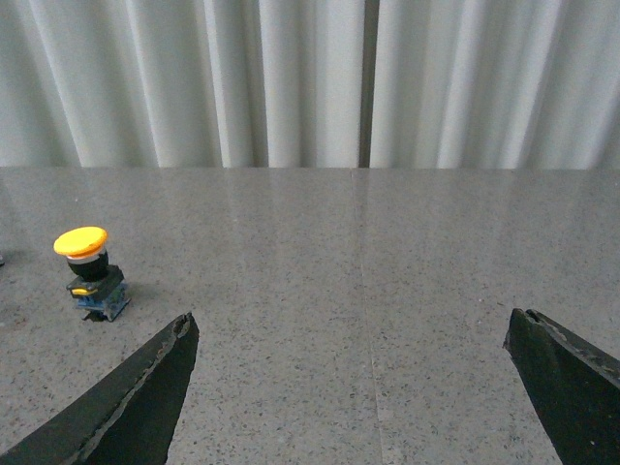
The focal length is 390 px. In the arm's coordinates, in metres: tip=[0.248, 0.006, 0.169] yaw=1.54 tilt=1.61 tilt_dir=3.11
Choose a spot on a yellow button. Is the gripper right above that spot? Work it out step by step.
Yellow button: at (90, 272)
Where the gripper would land: below the picture
Error right in the picture: about -0.192 m
Error up in the picture: about 0.185 m
Picture right, in the arm's axes = (cos(yaw), sin(yaw)) = (cos(1.54), sin(1.54)) = (0.031, 1.000)
Picture up, in the arm's axes = (-sin(yaw), cos(yaw)) = (-1.000, 0.031)
Move = error right * picture right + error up * picture up = -0.192 * (0.031, 1.000) + 0.185 * (-1.000, 0.031) = (-0.191, -0.186) m
Goal = tip + move = (0.248, 0.006) + (-0.191, -0.186) = (0.057, -0.180) m
Length of the move = sqrt((-0.191)^2 + (-0.186)^2) = 0.267 m
Lined up (within 0.02 m)? 0.267 >= 0.02, so no
